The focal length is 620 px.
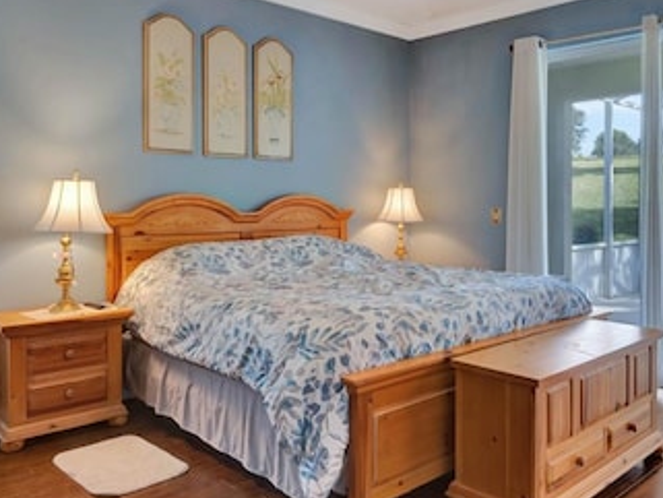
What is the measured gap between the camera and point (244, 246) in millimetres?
4042

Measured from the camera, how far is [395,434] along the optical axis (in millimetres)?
2500

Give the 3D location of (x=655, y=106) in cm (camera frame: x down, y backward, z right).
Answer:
(-97, -404, 220)

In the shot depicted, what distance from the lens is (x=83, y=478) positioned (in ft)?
9.55

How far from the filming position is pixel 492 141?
202 inches

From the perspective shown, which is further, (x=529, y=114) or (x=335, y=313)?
(x=529, y=114)

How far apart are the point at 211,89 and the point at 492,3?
2.42 meters

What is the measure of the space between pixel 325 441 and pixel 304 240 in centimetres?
221

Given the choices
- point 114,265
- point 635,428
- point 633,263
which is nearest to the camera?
point 635,428

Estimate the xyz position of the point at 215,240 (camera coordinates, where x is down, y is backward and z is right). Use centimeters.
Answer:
(-7, -430, -80)

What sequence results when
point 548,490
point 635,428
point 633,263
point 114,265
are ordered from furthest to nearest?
point 633,263
point 114,265
point 635,428
point 548,490

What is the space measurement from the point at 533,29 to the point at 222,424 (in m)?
3.80

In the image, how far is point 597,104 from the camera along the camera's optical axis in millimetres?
5030

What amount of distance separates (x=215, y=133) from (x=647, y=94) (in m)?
3.01

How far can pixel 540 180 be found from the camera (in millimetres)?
4749

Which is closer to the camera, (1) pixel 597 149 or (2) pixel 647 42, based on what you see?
(2) pixel 647 42

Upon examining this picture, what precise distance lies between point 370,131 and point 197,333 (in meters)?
2.97

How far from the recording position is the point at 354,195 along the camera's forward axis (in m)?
5.34

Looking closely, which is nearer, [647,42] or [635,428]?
[635,428]

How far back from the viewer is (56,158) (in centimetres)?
365

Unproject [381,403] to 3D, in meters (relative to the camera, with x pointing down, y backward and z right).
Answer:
(0.59, -2.43, 0.19)

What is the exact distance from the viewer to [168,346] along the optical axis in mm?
3255

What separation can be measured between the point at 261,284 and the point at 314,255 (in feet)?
2.60
